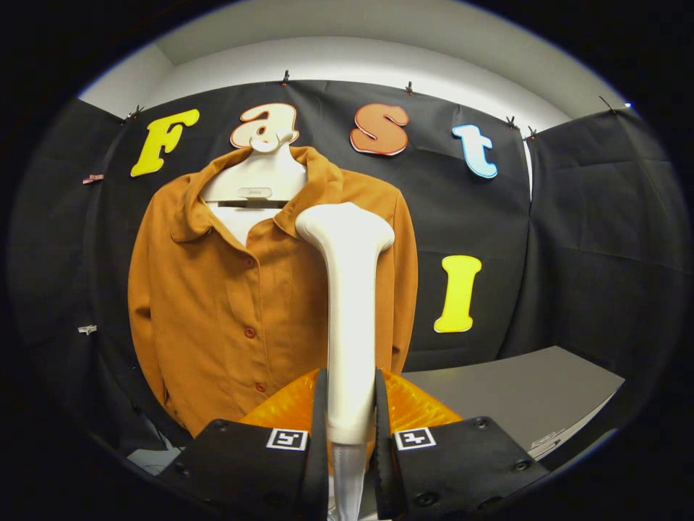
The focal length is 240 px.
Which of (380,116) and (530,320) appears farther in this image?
(530,320)

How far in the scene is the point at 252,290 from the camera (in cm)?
26.4

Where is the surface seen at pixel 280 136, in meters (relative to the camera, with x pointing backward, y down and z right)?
(-0.283, -0.202, -0.095)

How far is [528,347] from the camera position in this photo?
718 mm

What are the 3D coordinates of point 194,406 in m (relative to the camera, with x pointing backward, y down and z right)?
(-0.240, 0.257, -0.244)

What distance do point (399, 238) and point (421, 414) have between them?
0.243 m

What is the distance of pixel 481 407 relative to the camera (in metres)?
0.265

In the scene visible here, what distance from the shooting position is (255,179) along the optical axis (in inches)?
11.23

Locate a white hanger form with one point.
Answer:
[255,184]

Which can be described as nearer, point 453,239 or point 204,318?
point 204,318

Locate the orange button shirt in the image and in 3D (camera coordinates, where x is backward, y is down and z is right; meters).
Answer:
(232, 304), at (-0.261, 0.060, -0.140)

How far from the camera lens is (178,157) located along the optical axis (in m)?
0.587

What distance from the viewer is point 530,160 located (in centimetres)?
75.1

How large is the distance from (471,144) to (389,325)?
0.864m

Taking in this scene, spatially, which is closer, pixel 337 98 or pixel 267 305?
pixel 267 305

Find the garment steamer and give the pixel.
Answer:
(348, 304)

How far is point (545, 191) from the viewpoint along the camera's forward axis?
687 mm

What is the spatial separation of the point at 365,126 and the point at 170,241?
70.7 centimetres

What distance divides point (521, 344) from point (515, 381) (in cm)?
62.4

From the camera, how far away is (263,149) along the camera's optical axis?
28.5cm
